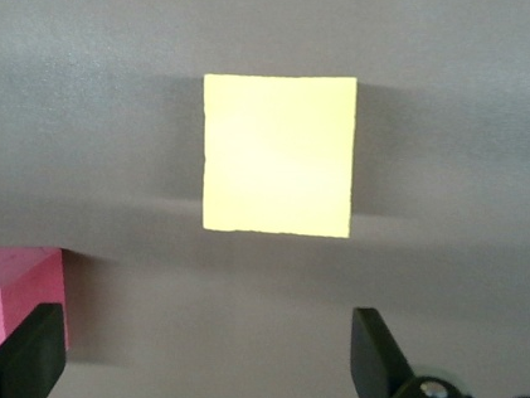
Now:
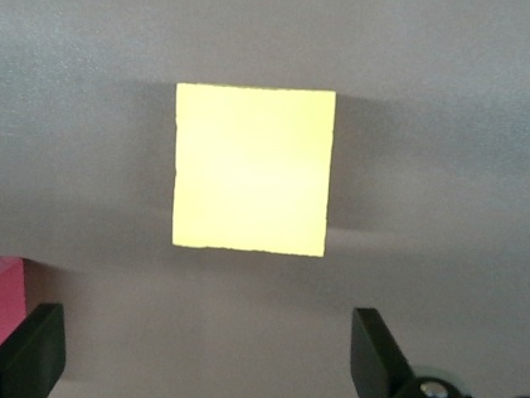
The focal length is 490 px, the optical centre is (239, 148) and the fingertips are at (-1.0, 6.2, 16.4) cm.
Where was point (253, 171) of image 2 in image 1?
[279, 156]
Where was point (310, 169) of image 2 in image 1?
[333, 153]
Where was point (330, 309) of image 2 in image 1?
[358, 294]
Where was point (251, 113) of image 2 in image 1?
[275, 101]
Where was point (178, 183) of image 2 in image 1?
[207, 169]
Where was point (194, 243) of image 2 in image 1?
[224, 227]
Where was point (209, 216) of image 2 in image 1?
[238, 200]
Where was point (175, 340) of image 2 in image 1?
[207, 325]
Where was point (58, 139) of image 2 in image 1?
[92, 134]
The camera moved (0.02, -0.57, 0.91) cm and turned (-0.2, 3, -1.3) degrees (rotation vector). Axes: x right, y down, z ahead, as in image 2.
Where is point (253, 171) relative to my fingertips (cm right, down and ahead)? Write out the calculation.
Same point in image 1: (279, 156)
Lens distortion: small
Without the rotation = (279, 156) rotated by (0.2, -3, 1.3) degrees = (253, 155)
Shift in y = 155 − 171 = -16 px
Pixels from centre = 155 − 148 = 7 px
Depth = (focal length × move down − pixels from centre × move ahead) / shift = (490 × (-0.57) − 7 × 0.91) / (-16) = (-279.3 − 6.37) / (-16) = -285.67 / (-16) = 17.9 cm
Right of the camera = (x − centre x) × depth / focal length = (253 − 239) × 17.9 / 490 = 0.5 cm
Down from the camera = (y − centre y) × depth / focal length = (171 − 148) × 17.9 / 490 = 0.8 cm
From the fingertips = (right, down, depth) − fingertips = (0.5, 0.8, 17.9) − (-1.0, 6.2, 16.4) = (1.5, -5.4, 1.5) cm
Would closing now pinch that exact spot? no
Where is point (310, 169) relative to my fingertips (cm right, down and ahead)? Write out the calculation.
Same point in image 1: (333, 153)
Lens distortion: small
Without the rotation = (333, 153) rotated by (0.2, -3, 1.3) degrees = (307, 153)
Shift in y = 153 − 169 = -16 px
Pixels from centre = 153 − 148 = 5 px
Depth = (focal length × move down − pixels from centre × move ahead) / shift = (490 × (-0.57) − 5 × 0.91) / (-16) = (-279.3 − 4.55) / (-16) = -283.85 / (-16) = 17.7 cm
Right of the camera = (x − centre x) × depth / focal length = (310 − 239) × 17.7 / 490 = 2.6 cm
Down from the camera = (y − centre y) × depth / focal length = (169 − 148) × 17.7 / 490 = 0.8 cm
From the fingertips = (right, down, depth) − fingertips = (2.6, 0.8, 17.7) − (-1.0, 6.2, 16.4) = (3.6, -5.4, 1.3) cm
Would closing now pinch that exact spot? no
